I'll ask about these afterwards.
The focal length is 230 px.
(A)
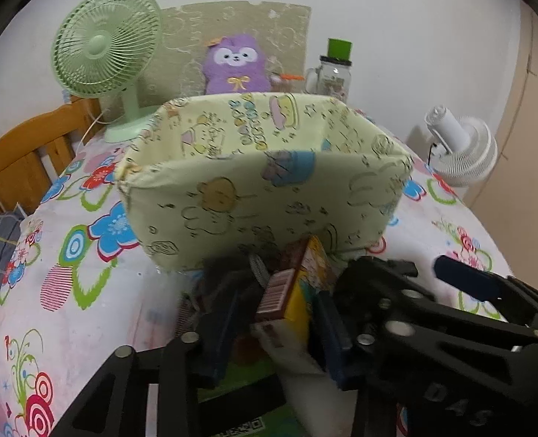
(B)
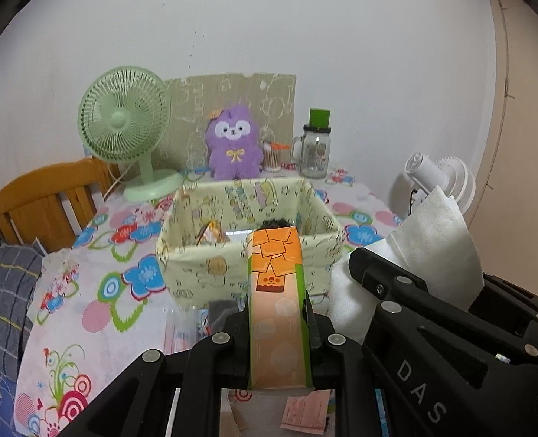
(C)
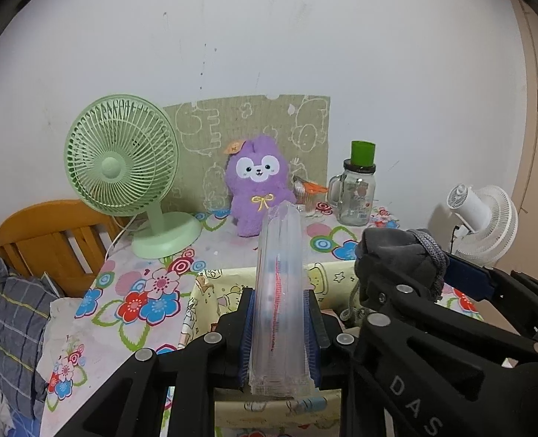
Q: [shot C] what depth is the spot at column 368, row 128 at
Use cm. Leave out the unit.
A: 53.1
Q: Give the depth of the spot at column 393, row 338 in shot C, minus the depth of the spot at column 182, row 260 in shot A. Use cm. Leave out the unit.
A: -10.7
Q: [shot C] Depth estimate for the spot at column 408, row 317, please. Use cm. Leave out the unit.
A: 6.2
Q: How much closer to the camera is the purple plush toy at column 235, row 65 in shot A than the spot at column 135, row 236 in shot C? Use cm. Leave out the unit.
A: 7.2
